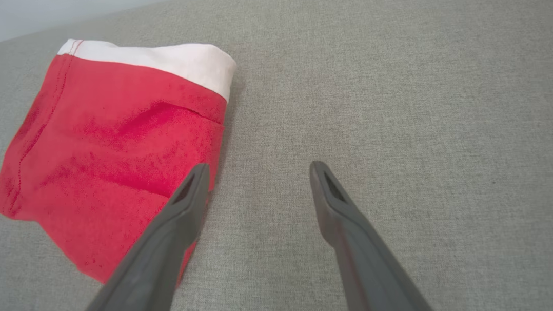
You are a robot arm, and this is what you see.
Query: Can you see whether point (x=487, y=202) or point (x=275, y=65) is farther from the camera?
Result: point (x=275, y=65)
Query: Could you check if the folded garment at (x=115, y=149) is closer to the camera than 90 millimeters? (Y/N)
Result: N
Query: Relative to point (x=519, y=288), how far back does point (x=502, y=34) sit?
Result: 65 millimeters
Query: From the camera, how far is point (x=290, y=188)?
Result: 184 millimeters
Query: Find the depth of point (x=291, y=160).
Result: 191 millimeters
